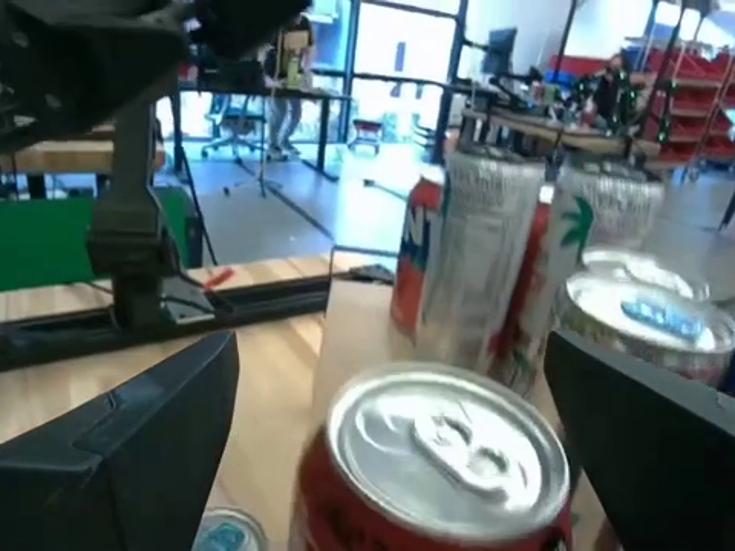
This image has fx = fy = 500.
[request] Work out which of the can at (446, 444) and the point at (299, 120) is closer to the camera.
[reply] can at (446, 444)
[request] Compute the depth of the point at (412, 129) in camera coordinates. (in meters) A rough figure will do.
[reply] 4.9
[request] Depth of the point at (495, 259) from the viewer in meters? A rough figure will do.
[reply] 0.3
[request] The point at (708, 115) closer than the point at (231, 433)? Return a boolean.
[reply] false
